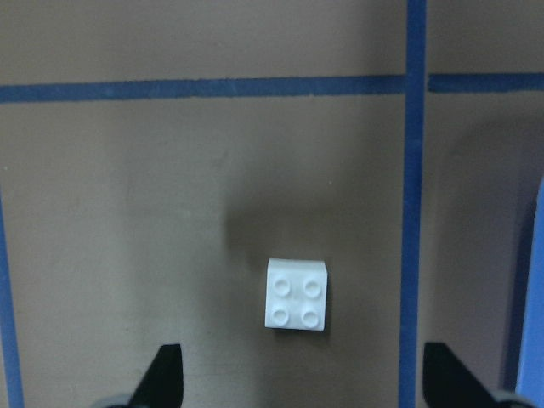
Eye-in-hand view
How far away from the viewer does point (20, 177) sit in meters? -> Roughly 0.226 meters
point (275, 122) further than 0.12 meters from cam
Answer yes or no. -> Yes
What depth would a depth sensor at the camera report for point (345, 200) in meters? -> Roughly 0.220 meters
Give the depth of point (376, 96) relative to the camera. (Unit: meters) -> Roughly 0.213 meters
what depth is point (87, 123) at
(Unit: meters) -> Roughly 0.221 meters
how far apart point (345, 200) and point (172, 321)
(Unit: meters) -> Roughly 0.124 meters
